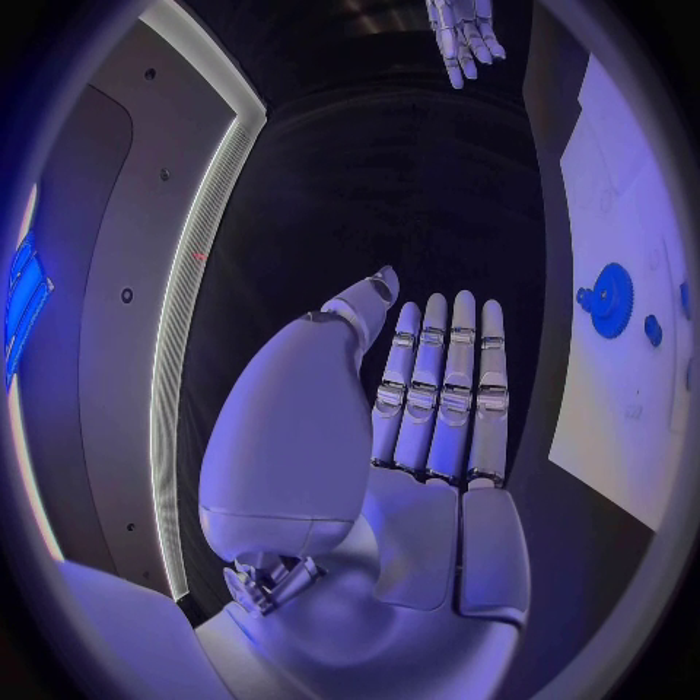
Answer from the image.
### What is the direct line distance between the spot at (194, 387) and the spot at (404, 241)? Measure in cm. Digits only.
132.3

### Would the spot at (206, 411) be more than 50 cm from the camera in this shot? True or false?
true

### What's the range from the camera to the spot at (194, 387)? Measure in cm. Digits only.
101.7

### Quick one: the spot at (315, 193) or the spot at (193, 234), which is farther out from the camera?
spot at (193, 234)

### what depth is the spot at (219, 201) at
Measure in cm. Digits only.
108.5

### Tell me how far it is between the spot at (315, 193) and the spot at (420, 155). Measure in cm. Digits only.
46.7

